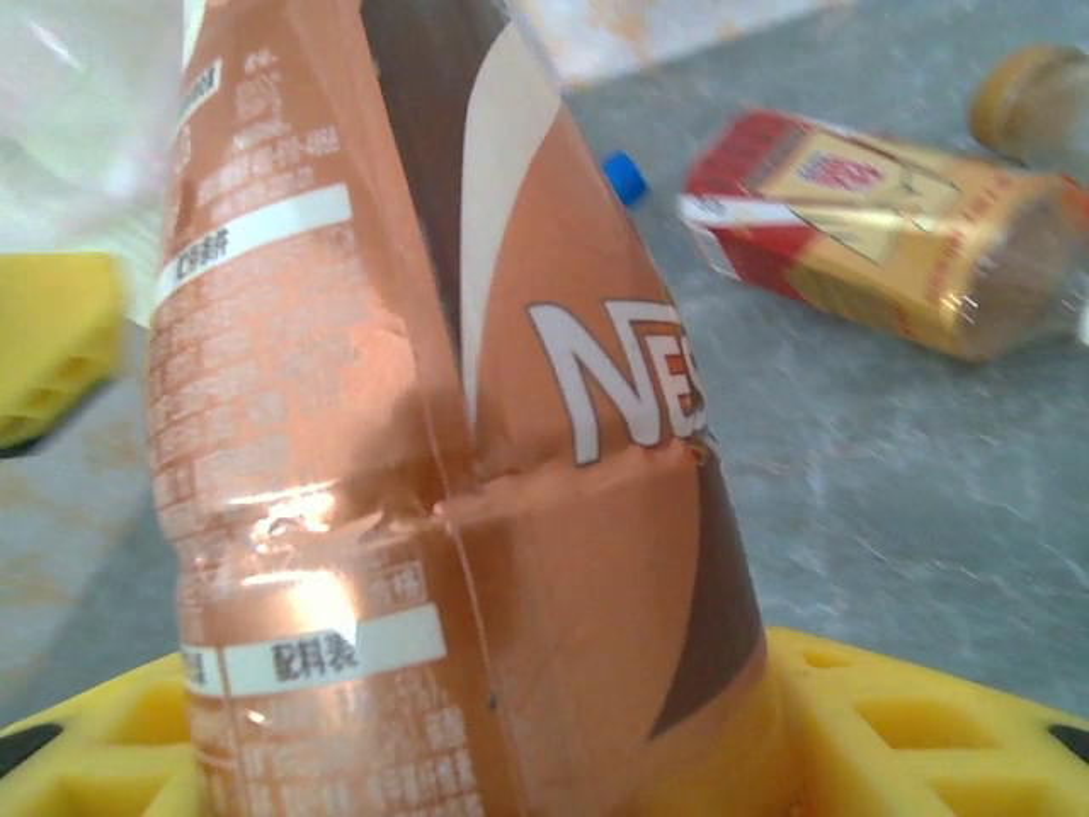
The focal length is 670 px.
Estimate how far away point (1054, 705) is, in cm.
18.7
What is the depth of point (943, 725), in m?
0.070
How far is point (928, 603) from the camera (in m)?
0.217
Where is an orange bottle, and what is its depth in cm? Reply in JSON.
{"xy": [467, 599], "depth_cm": 5.3}
